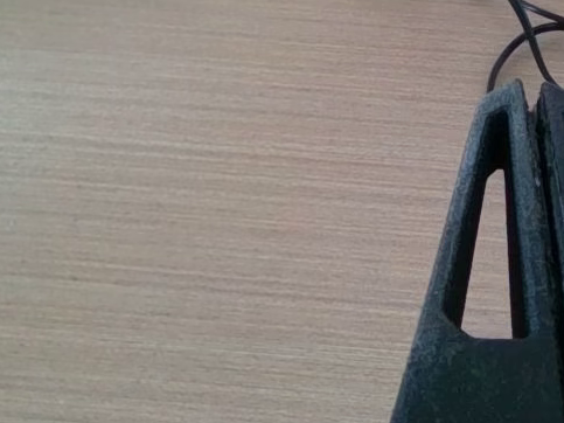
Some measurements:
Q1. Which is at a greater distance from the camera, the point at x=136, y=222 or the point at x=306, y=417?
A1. I think the point at x=136, y=222.

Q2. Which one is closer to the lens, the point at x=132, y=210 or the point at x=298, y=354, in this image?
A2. The point at x=298, y=354.

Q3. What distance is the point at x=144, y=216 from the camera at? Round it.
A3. The depth is 34 cm.

